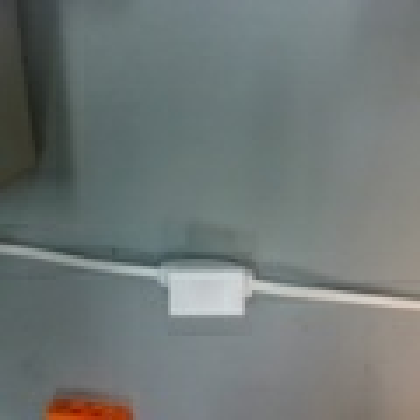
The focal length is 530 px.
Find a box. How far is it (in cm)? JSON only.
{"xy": [208, 288], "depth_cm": 30.9}
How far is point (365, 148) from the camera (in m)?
0.292
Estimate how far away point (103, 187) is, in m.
0.323
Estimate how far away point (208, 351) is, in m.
0.355
